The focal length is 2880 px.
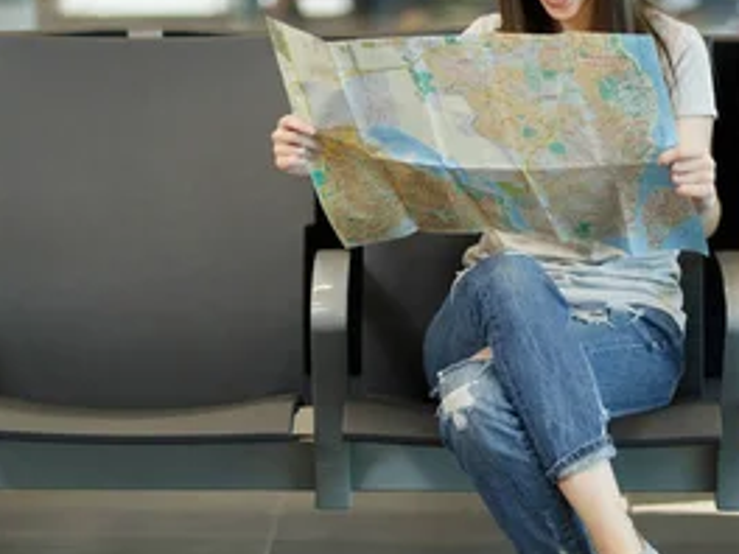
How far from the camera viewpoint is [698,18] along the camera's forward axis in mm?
10196

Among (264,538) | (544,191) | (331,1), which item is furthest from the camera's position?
(331,1)

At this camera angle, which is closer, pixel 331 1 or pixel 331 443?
pixel 331 443

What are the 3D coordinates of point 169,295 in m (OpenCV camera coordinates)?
(-0.31, 0.03, 4.48)

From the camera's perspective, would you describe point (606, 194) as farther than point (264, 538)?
No

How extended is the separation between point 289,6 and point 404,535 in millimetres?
5931

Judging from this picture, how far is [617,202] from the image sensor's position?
4.04m

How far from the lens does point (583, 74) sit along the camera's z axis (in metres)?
3.92

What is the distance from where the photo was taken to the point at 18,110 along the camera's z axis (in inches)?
178

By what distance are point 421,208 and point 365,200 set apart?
81 mm

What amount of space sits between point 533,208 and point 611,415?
32 cm

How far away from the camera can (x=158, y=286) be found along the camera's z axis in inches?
176

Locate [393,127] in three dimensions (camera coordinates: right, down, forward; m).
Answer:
(0.03, -0.21, 3.95)

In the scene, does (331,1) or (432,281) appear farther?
(331,1)

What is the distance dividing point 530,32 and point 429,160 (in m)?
0.41

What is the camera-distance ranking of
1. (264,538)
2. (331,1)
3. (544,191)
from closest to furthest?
(544,191) → (264,538) → (331,1)

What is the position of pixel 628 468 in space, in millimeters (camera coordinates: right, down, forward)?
(367, 272, 4082)

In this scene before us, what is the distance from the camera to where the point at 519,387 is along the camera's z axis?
3.95 meters

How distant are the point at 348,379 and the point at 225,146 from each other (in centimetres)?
41

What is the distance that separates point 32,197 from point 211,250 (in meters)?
0.29

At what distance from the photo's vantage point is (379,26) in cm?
997

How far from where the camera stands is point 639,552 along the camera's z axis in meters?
3.90

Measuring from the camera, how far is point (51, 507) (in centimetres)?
498
